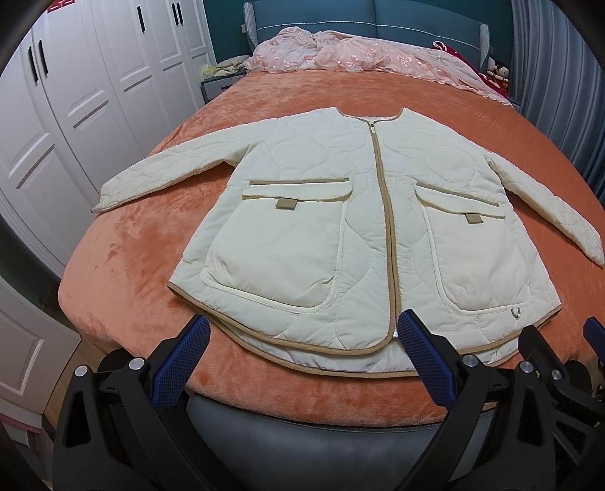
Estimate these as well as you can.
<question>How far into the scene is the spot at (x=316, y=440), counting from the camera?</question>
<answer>18.4 cm.</answer>
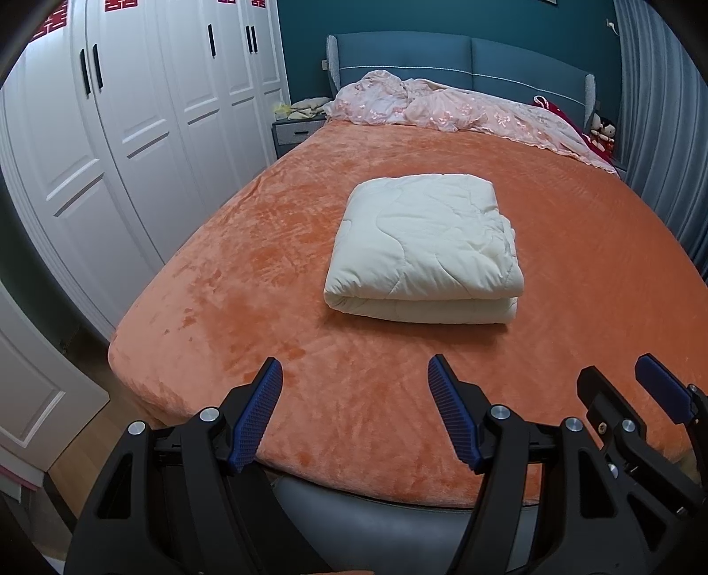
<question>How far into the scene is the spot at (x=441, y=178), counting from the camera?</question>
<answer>43.3 cm.</answer>
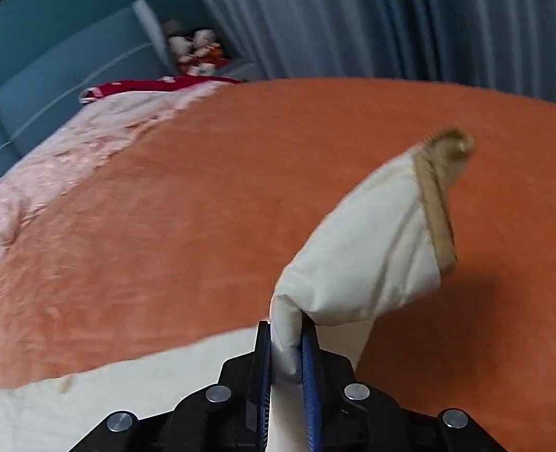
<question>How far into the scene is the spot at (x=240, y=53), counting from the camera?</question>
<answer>183.4 cm.</answer>
